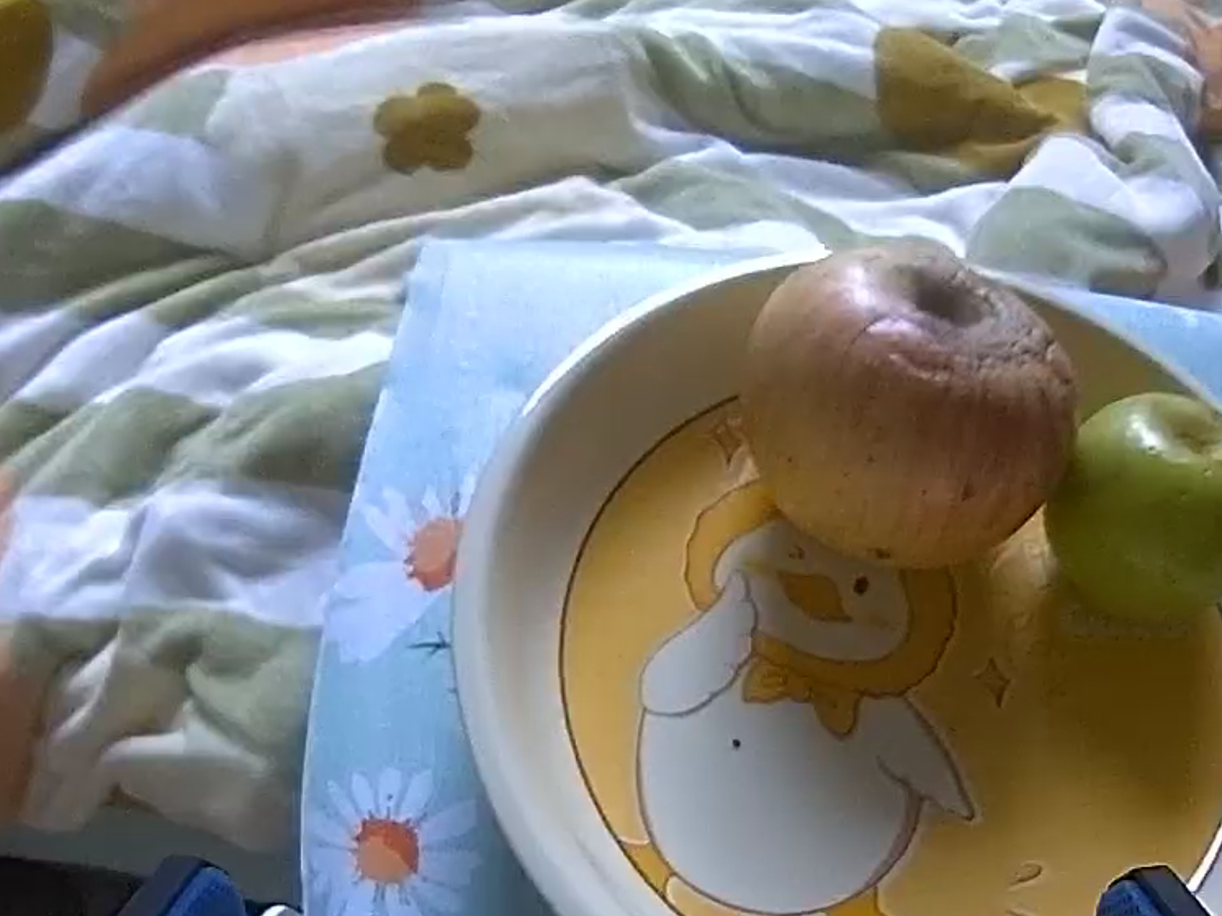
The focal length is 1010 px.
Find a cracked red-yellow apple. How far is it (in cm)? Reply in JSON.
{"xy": [912, 408], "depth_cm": 17.9}
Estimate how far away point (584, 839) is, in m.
0.18
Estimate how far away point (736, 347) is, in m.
0.24
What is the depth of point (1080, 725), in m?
0.21
